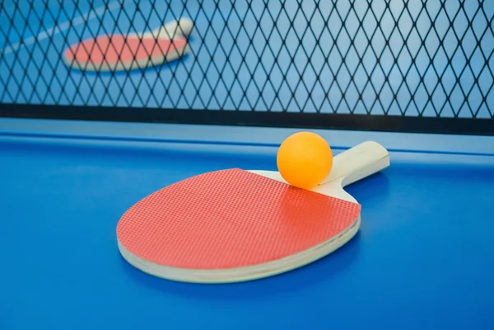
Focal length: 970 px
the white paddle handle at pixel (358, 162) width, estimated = 24 mm
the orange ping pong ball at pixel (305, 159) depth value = 689 mm
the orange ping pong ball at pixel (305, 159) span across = 40 mm
